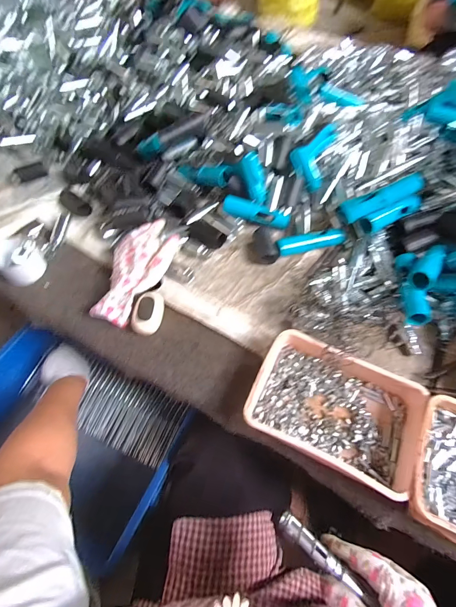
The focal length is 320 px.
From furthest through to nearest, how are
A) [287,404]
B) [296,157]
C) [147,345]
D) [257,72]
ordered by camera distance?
1. [257,72]
2. [296,157]
3. [147,345]
4. [287,404]

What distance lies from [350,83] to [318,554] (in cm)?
103.3

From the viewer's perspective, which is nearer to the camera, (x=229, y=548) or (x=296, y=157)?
(x=229, y=548)

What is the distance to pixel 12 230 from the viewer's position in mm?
585

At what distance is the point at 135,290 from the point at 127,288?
16mm

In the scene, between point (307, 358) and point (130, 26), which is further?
point (130, 26)

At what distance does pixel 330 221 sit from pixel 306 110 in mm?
224

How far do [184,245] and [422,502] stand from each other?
1.556 feet

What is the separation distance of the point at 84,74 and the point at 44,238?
0.54m

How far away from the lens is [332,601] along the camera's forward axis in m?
0.29

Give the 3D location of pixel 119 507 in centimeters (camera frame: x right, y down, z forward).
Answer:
(-20.0, 37.7, 59.0)

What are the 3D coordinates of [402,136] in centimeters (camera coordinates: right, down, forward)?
(33.1, -31.7, 60.8)

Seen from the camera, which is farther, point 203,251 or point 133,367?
point 203,251

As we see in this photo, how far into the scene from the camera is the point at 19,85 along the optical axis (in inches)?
29.84

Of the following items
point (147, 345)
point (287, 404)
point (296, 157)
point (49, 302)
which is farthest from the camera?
point (296, 157)

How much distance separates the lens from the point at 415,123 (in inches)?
25.36

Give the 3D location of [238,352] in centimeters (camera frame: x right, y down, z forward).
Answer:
(1.5, 7.3, 47.2)

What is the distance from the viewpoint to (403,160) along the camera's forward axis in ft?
1.97

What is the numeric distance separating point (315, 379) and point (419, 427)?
13.0 centimetres

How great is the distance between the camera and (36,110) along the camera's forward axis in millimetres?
757

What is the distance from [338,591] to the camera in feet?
0.96

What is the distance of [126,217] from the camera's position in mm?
560

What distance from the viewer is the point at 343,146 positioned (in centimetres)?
66.7
